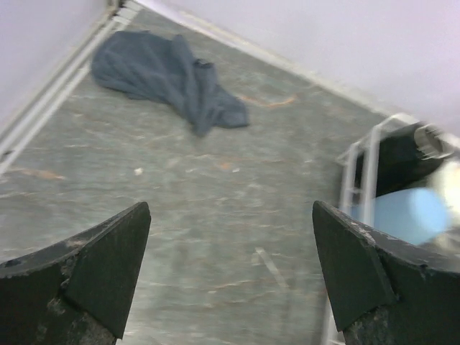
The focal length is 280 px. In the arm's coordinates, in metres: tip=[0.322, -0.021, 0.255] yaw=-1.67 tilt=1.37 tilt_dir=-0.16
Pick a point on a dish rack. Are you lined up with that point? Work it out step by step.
Dish rack: pixel (368, 145)
Going straight down, the gripper lands at: (181, 272)
Gap right in the picture ≈ 0.240 m
Gap up in the picture ≈ 0.165 m
Picture right, in the arm's axes = (cos(yaw), sin(yaw)) = (cos(-1.67), sin(-1.67)) = (-0.099, -0.995)
Picture up, in the arm's axes = (-sin(yaw), cos(yaw)) = (0.995, -0.099)
Move = gap right * picture right + gap up * picture up = 0.240 * (-0.099, -0.995) + 0.165 * (0.995, -0.099) = (0.140, -0.255) m
New position = tip + move = (0.322, -0.021) + (0.140, -0.255) = (0.462, -0.276) m
Length of the move = sqrt(0.140^2 + (-0.255)^2) = 0.291 m
Lined up (within 0.02 m)? 0.291 >= 0.02, so no
